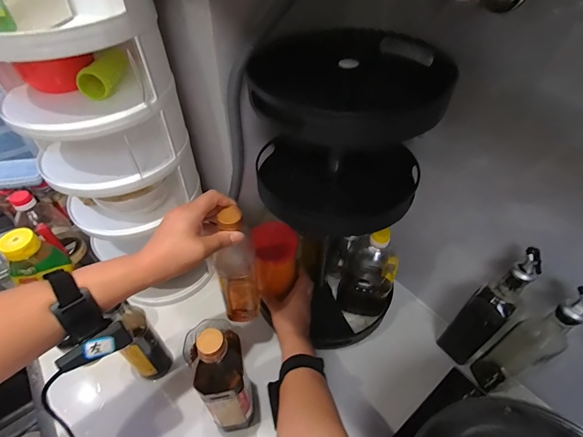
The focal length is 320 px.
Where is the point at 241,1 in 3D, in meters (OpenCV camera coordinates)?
(-0.067, -0.288, 0.431)

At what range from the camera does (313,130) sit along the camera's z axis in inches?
13.34

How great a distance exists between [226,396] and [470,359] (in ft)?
1.58

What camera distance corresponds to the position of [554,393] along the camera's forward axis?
1.960 ft

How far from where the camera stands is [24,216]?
0.60m

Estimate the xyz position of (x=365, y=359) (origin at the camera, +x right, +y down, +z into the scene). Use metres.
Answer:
(0.148, 0.284, 0.645)

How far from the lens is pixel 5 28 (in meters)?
0.33

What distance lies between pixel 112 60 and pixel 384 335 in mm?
695

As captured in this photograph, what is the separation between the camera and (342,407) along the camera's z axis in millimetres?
590

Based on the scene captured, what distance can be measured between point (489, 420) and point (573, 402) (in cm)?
27.0

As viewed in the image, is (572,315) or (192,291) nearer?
(572,315)

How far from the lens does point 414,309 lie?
2.317 ft

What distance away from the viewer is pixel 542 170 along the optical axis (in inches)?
30.31

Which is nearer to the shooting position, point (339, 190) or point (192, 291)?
point (339, 190)

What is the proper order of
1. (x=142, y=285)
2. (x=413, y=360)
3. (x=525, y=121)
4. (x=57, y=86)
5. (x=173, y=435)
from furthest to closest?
(x=525, y=121) → (x=413, y=360) → (x=173, y=435) → (x=57, y=86) → (x=142, y=285)

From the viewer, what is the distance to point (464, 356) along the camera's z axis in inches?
22.55

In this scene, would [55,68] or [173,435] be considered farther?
[173,435]

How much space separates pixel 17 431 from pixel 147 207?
634 millimetres

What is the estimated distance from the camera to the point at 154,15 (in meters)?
0.42

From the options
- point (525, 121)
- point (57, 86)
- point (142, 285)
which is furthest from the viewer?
point (525, 121)

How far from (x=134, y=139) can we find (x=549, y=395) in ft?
2.86

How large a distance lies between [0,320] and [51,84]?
1.220 feet

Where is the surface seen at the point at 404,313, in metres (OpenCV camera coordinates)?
(0.246, 0.208, 0.702)
